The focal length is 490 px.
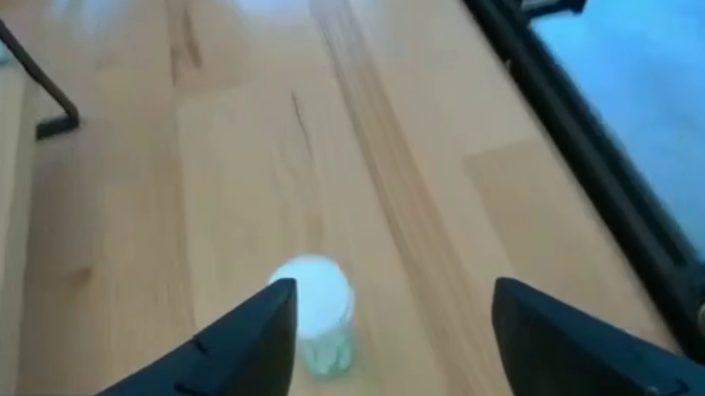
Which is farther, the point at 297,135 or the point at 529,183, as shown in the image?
the point at 297,135

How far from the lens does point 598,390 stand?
0.064 m

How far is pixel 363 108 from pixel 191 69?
111 mm

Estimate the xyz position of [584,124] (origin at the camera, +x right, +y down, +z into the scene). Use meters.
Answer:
(0.121, -0.038, 0.255)

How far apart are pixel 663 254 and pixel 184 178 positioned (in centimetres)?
23.1

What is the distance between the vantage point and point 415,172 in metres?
0.248

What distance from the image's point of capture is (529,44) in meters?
0.291

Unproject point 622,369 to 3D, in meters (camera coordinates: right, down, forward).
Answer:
(0.036, 0.023, 0.063)

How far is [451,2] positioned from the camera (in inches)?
12.74

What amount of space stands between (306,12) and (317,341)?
24.3 cm

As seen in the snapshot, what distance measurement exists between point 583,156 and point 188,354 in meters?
0.231

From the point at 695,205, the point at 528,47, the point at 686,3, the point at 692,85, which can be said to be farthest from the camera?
the point at 686,3

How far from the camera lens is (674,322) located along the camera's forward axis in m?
0.199

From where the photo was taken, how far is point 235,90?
0.286m

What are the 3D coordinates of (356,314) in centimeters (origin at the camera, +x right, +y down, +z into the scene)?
(0.1, 5.0, 20.7)

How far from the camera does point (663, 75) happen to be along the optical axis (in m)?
1.400

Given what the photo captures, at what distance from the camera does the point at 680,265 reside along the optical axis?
0.208m

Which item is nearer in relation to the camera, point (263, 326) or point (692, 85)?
point (263, 326)

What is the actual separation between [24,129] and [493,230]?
8.68 inches

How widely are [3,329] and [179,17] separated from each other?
0.764 feet

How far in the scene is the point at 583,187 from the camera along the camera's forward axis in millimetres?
244

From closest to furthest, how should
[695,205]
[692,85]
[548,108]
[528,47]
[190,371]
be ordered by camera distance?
[190,371]
[548,108]
[528,47]
[695,205]
[692,85]

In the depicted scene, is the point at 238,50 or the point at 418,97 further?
the point at 238,50
